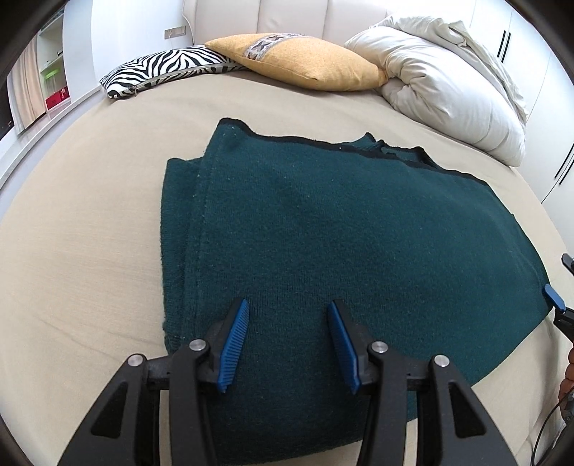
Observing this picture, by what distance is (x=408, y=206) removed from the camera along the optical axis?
0.174m

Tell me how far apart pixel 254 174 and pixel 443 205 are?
0.637 ft

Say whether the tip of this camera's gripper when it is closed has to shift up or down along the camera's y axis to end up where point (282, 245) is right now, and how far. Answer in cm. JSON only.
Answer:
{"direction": "up", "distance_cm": 3.6}

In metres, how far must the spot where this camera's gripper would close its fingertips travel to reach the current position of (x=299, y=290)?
0.017

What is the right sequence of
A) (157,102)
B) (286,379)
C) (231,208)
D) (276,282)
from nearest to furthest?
(286,379)
(276,282)
(231,208)
(157,102)

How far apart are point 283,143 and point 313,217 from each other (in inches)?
3.98

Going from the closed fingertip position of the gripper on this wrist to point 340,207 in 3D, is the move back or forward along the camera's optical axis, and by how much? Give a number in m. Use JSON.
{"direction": "forward", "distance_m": 0.026}

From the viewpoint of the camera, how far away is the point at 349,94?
42.3 centimetres

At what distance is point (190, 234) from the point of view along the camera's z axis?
0.128 metres

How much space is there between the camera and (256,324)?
0.107m

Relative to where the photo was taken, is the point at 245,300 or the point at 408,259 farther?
the point at 408,259

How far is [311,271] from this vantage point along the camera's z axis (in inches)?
4.99

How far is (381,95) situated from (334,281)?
2.182 feet

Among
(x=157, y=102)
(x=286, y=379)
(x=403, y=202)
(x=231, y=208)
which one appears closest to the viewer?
(x=286, y=379)

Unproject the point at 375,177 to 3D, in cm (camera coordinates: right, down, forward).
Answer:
(8.5, -6.6, 19.1)

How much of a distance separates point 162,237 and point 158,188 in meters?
0.063

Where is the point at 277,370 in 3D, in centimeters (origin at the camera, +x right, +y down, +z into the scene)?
(-0.5, 6.1, 9.6)

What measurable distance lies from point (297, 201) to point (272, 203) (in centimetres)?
1.8

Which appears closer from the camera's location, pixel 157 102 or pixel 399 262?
pixel 399 262

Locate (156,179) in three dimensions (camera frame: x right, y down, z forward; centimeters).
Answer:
(-11.8, -6.2, 16.7)

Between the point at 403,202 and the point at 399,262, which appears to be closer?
the point at 399,262

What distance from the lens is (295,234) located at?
5.49 inches

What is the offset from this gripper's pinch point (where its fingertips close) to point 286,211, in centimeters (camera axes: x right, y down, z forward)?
(0.0, -5.9, 1.8)

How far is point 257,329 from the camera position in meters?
0.106

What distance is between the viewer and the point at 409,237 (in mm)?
151

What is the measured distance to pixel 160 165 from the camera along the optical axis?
0.586 ft

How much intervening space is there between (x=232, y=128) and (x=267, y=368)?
202 mm
